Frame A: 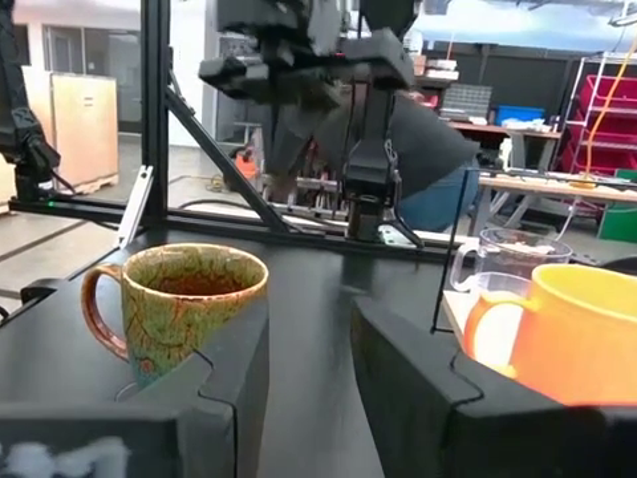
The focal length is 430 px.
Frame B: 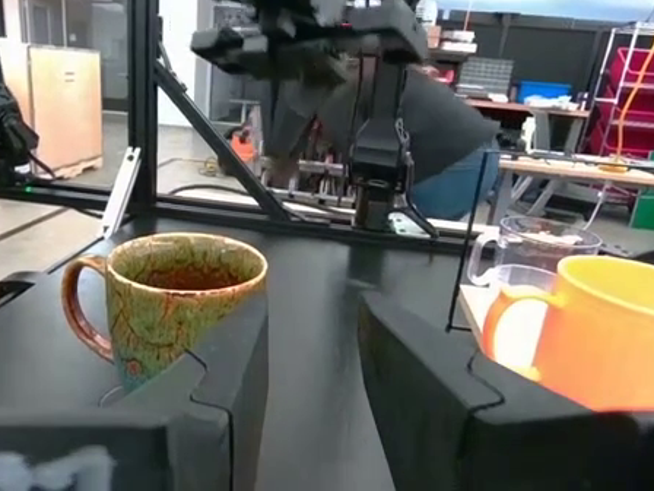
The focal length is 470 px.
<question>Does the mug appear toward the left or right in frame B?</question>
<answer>right</answer>
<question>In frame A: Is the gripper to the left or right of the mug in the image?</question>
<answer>left</answer>
